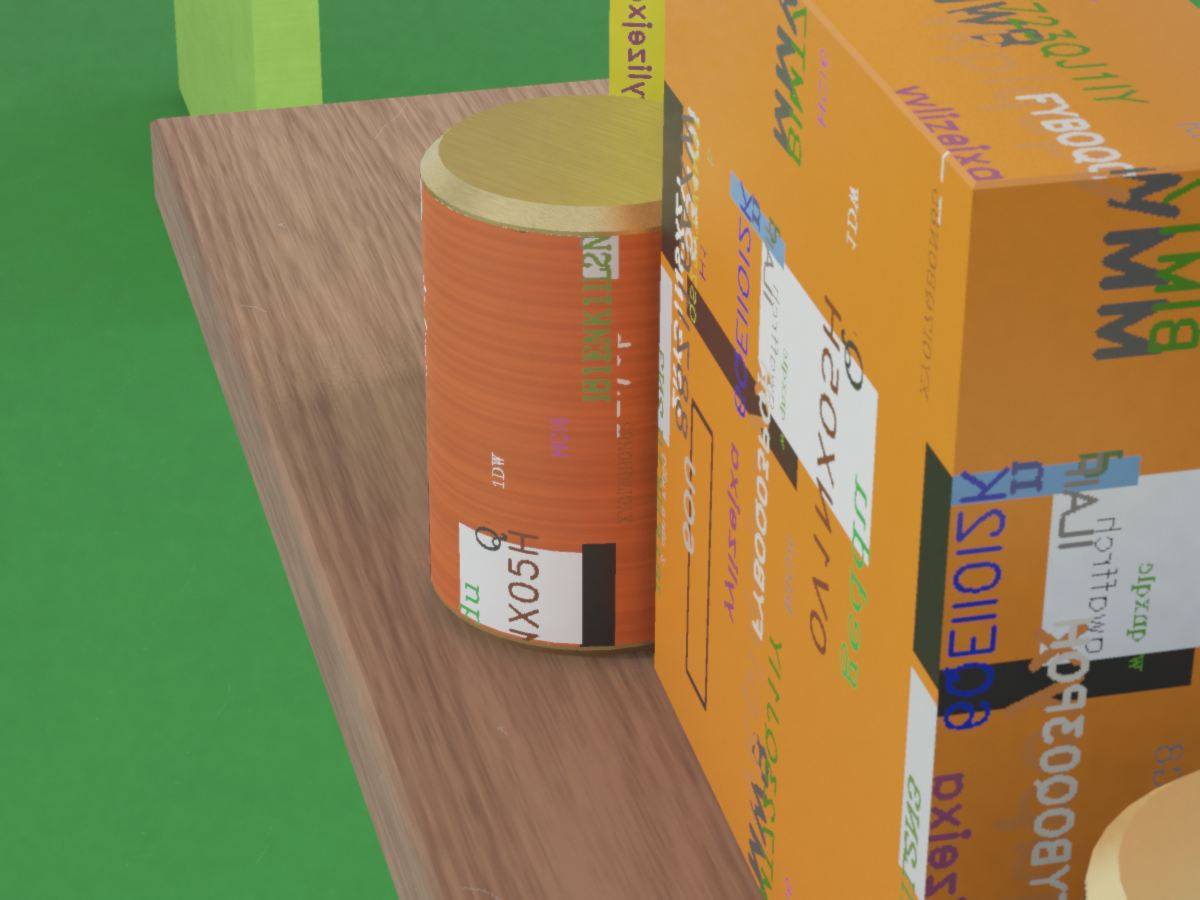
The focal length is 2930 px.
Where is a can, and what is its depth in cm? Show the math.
Position in the image: (545, 370)
Edge pixels: (533, 650), (542, 97)
Size in the image = sqrt((542 - 533)**2 + (650 - 97)**2) = 553 px
Real size ~ 12.5 cm
Depth = focal length * real size / size in the image = 2930 * 12.5 / 553 = 66.2 cm
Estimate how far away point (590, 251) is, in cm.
61.3
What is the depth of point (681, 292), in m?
0.60
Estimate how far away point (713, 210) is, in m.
0.56
